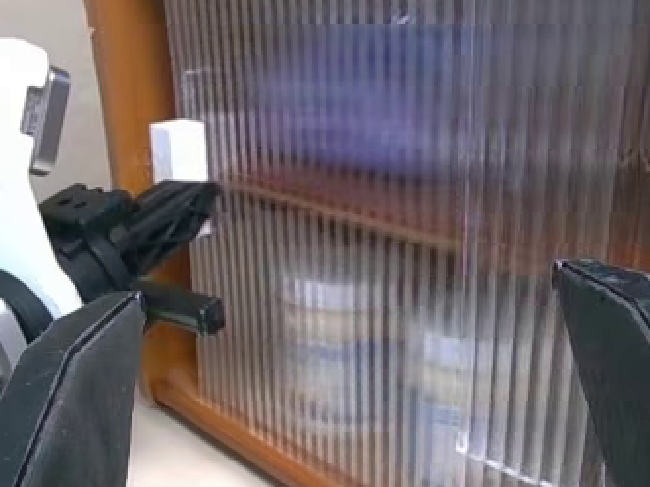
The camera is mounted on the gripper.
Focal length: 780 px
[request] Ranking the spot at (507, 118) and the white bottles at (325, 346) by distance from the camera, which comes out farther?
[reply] the white bottles at (325, 346)
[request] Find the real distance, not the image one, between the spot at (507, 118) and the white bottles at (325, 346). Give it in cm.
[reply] 13.2 cm
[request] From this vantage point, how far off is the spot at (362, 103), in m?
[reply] 0.278 m
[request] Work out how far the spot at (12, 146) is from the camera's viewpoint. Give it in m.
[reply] 0.239 m
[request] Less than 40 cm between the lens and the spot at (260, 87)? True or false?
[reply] true
